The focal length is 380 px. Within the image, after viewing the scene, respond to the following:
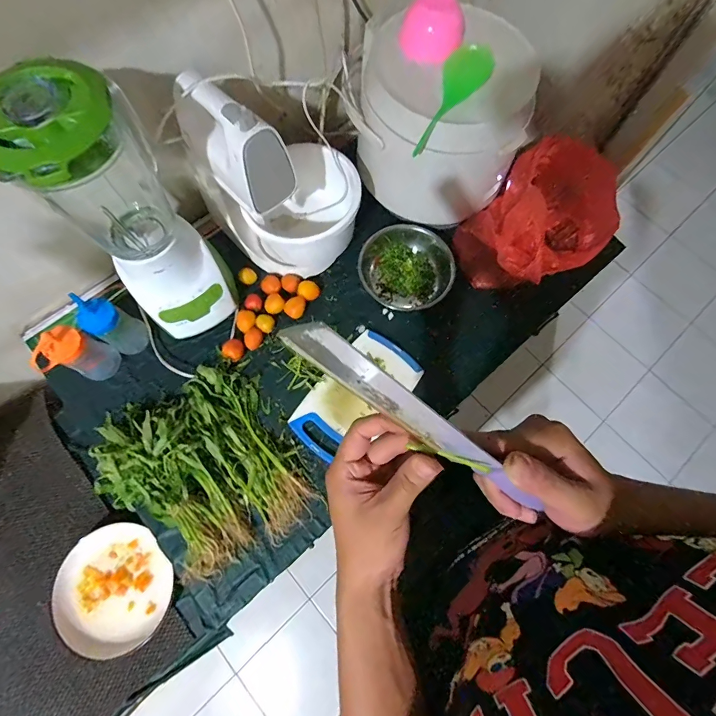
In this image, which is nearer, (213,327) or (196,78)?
(196,78)

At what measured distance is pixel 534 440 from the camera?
10.57 inches

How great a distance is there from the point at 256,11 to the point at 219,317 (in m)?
0.501

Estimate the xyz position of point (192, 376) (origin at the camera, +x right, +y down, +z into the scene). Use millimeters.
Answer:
(-301, 33, 698)

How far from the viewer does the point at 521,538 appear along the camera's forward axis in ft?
1.134

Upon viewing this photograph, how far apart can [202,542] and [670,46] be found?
110.3 cm

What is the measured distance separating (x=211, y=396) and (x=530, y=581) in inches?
21.52

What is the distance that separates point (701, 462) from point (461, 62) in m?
1.780

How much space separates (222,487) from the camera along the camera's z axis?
635 millimetres

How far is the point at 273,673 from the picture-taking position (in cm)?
124.0

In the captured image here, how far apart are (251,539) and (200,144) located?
25.29 inches

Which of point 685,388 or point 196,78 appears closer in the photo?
point 196,78

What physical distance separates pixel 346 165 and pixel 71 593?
2.848ft

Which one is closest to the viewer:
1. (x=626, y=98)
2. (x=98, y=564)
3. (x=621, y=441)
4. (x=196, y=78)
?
(x=196, y=78)

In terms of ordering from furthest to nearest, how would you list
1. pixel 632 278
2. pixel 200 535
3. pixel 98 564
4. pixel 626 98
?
pixel 632 278 > pixel 626 98 > pixel 98 564 > pixel 200 535

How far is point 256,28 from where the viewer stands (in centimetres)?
64.3

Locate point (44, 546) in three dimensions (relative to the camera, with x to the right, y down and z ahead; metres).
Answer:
(-0.662, 0.400, 0.811)

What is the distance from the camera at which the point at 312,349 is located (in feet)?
2.359

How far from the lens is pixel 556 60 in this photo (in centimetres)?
78.1

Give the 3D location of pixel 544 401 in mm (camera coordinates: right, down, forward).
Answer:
(724, 171, 1491)

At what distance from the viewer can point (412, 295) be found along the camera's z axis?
770 millimetres

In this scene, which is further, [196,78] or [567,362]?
[567,362]

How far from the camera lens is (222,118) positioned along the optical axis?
1.668ft
